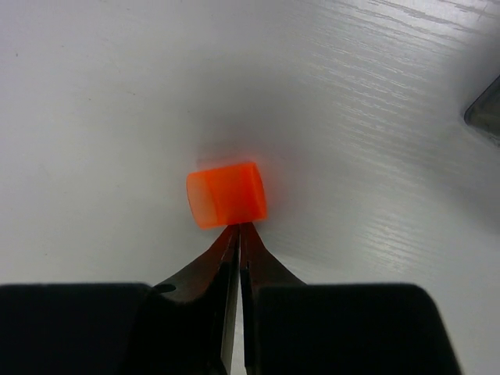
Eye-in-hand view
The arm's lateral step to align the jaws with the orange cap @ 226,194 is 0.6 cm left.
